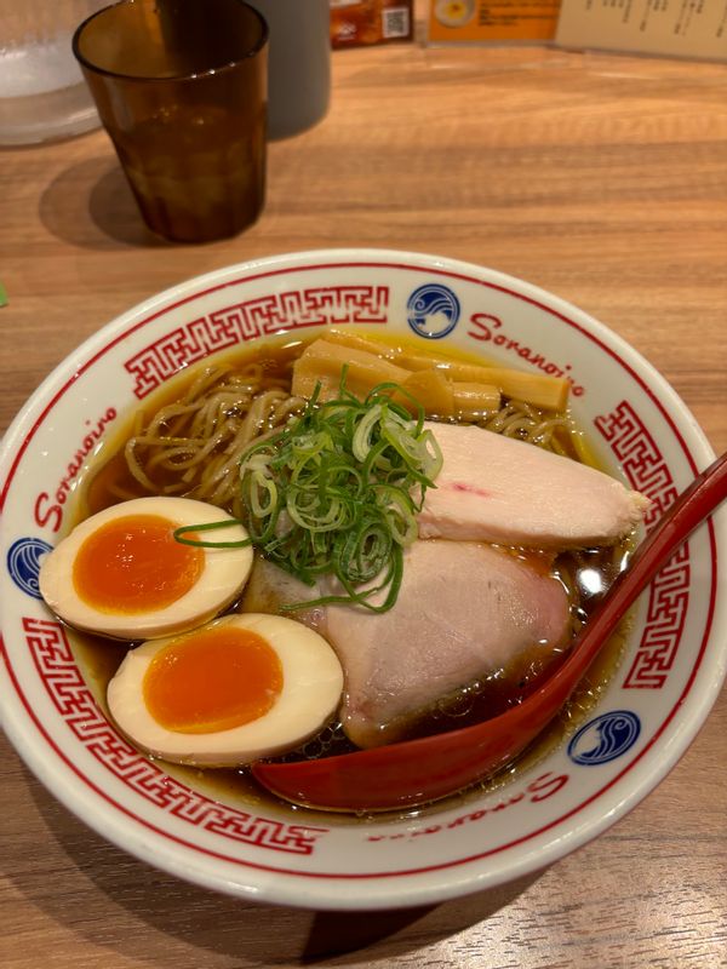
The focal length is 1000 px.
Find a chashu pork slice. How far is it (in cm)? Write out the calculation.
Location: (440, 634)
Edge pixels: (345, 689), (544, 573)
Apparent span = sqrt((544 - 345)**2 + (689 - 573)**2) = 230 px
Actual span ~ 5.9 cm
Distance = focal length * actual span / apparent span = 1000 * 5.9 / 230 = 25.7 cm
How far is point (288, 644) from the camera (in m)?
0.247
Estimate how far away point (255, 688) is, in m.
0.238
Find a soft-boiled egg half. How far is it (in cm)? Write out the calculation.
Location: (228, 691)
Edge pixels: (109, 710), (342, 671)
Apparent span = sqrt((342 - 109)**2 + (710 - 671)**2) = 236 px
Actual span ~ 5.6 cm
Distance = focal length * actual span / apparent span = 1000 * 5.6 / 236 = 23.7 cm
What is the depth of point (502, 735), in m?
0.234
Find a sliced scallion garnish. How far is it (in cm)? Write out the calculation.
Location: (339, 493)
Edge pixels: (284, 607), (402, 391)
Apparent span = sqrt((402 - 284)**2 + (607 - 391)**2) = 246 px
Actual span ~ 6.5 cm
Distance = focal length * actual span / apparent span = 1000 * 6.5 / 246 = 26.4 cm
